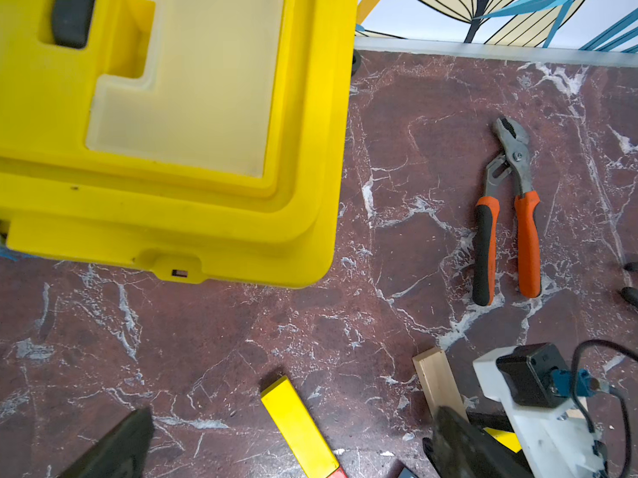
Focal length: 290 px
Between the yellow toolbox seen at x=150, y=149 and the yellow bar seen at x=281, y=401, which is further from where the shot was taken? Measured from the camera, the farther of the yellow bar seen at x=281, y=401 and the yellow toolbox seen at x=150, y=149 is the yellow bar.
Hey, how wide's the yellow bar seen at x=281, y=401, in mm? To fit around the yellow bar seen at x=281, y=401, the fingers should spread 30 mm.
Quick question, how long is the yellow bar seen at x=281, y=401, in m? The maximum extent of the yellow bar seen at x=281, y=401 is roughly 0.094 m.
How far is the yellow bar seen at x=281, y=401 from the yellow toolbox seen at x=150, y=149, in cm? Measured point to point, the yellow bar seen at x=281, y=401 and the yellow toolbox seen at x=150, y=149 are 23.1 cm apart.
